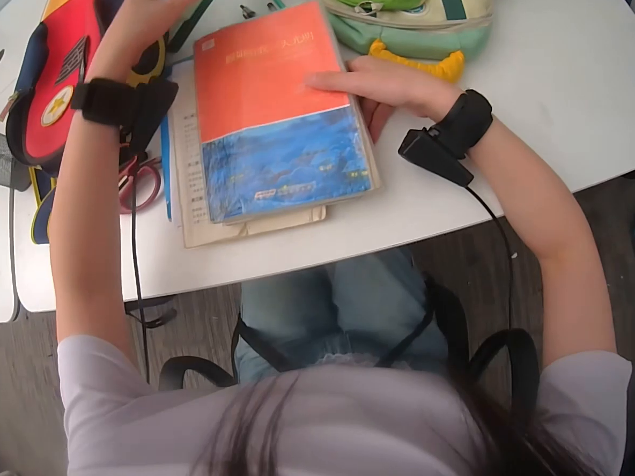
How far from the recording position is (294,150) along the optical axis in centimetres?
28.1

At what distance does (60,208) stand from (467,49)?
419mm

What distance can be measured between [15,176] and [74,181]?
37.6cm

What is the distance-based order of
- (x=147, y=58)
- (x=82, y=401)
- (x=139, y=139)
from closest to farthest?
1. (x=82, y=401)
2. (x=139, y=139)
3. (x=147, y=58)

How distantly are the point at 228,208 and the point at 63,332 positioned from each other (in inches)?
7.27

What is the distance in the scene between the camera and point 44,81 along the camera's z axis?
0.309 meters

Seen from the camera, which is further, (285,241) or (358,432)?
(285,241)

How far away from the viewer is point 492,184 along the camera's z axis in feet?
0.908

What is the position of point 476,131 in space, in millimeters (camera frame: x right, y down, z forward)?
(134, -85, 241)

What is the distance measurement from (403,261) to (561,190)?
1.021 ft

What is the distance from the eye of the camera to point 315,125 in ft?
0.922

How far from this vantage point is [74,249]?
21.0 centimetres

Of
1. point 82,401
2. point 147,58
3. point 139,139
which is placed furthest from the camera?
point 147,58

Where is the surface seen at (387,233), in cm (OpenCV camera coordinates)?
(6.7, -0.4, 31.3)

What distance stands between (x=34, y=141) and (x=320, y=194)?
35.9 cm

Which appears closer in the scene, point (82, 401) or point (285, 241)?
point (82, 401)

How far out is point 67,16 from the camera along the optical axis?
1.087ft

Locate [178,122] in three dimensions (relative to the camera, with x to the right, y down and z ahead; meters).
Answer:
(-0.155, -0.129, 0.332)

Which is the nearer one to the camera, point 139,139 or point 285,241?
point 139,139

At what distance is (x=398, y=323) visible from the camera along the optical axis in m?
0.484

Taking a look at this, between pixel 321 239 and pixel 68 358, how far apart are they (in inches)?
9.65

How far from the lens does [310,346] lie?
0.468m

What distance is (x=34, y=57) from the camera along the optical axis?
303 mm
